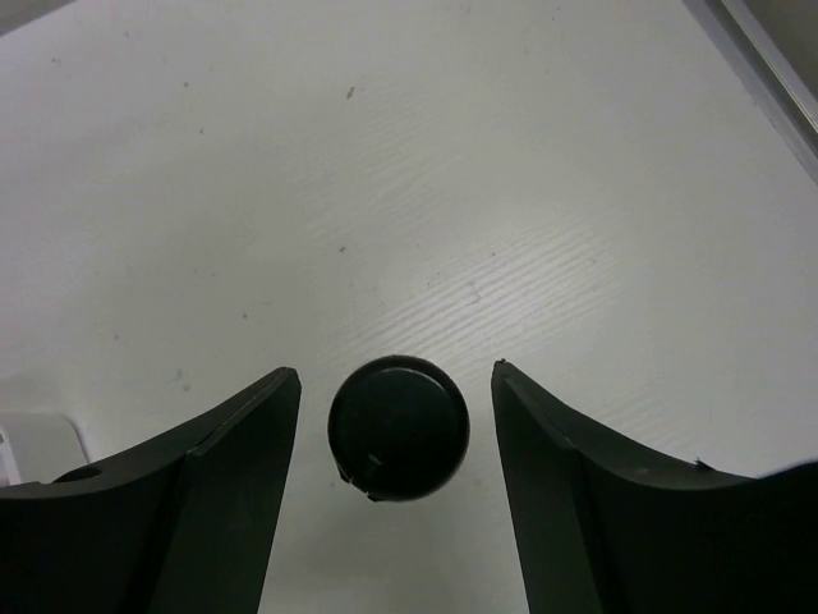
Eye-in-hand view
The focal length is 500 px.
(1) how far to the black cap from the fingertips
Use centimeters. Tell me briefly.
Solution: About 1.2cm from the black cap.
